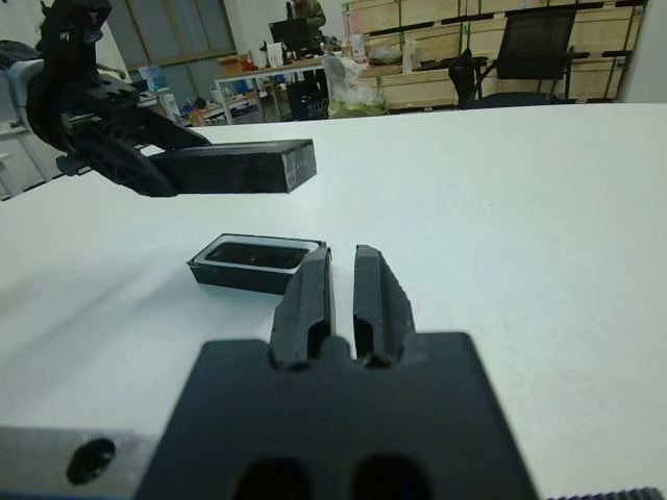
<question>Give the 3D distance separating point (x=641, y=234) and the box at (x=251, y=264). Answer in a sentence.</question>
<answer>Between point (x=641, y=234) and the box at (x=251, y=264), the distance is 301 mm.</answer>
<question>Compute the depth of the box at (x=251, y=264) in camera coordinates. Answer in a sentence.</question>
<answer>The z-distance from the camera to the box at (x=251, y=264) is 236 mm.</answer>
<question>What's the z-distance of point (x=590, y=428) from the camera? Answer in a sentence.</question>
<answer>In this image, the depth of point (x=590, y=428) is roughly 135 mm.</answer>
